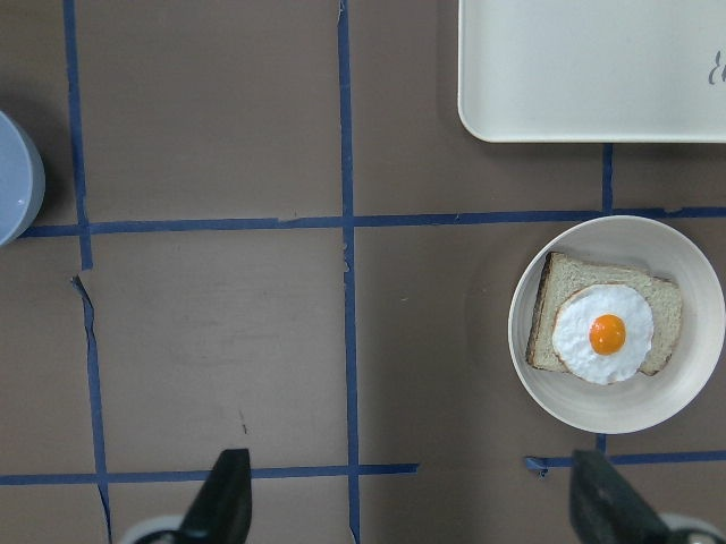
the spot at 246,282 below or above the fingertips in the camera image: above
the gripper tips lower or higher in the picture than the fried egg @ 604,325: lower
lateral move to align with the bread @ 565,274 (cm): right by 16.3
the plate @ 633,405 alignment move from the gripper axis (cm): right by 23.6, down by 10.3
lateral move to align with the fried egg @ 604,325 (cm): right by 19.6
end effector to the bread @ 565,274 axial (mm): 316
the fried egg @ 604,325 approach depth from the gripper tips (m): 0.306
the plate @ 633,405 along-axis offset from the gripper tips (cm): 32.5
